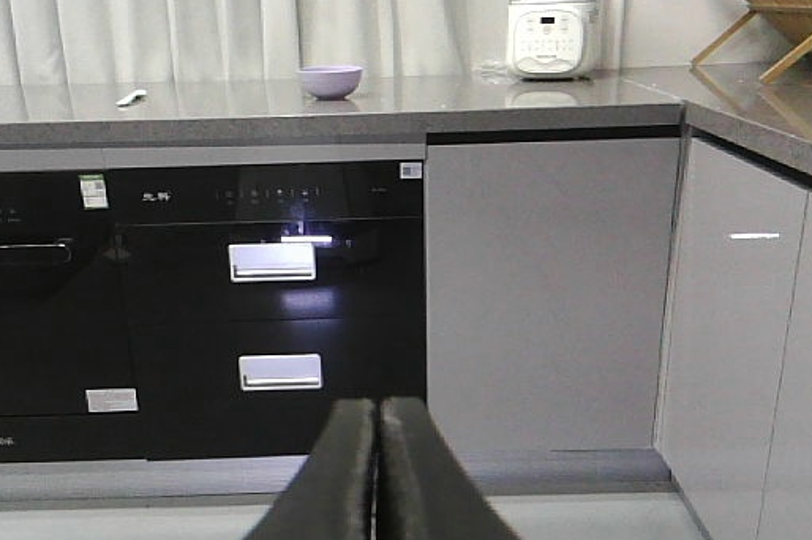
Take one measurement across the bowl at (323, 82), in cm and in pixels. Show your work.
Physical size ≈ 11.5 cm
Opposite edges: (300, 82), (359, 82)
Apparent size = 359 - 300 = 59 px
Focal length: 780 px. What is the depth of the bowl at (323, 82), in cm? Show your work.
Depth = focal length * physical size / apparent size = 780 * 11.5 / 59 = 152.0 cm
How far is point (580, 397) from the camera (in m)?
1.543
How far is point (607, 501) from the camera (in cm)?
161.7
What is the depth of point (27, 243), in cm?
147.0
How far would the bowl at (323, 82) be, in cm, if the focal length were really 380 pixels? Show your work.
Depth = focal length * physical size / apparent size = 380 * 11.5 / 59 = 74.1 cm
